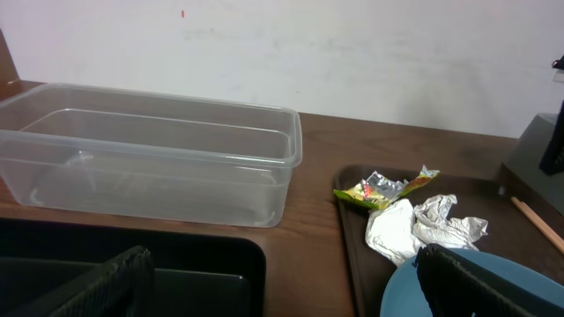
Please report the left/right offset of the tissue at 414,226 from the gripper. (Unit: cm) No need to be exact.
Roughly 15 centimetres to the right.
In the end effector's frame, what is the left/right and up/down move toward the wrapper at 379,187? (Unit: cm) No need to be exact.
The gripper should go 13 centimetres to the right and 13 centimetres down.
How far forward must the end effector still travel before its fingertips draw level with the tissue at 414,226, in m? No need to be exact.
Around 0.18 metres forward.
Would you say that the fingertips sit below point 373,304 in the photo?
No.
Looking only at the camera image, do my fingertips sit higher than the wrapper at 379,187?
No.
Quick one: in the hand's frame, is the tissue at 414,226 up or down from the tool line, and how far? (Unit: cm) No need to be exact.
The gripper's vertical error to the tissue at 414,226, expressed in its own frame, is 14 centimetres down.
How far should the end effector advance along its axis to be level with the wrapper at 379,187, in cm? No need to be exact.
26 centimetres ahead.
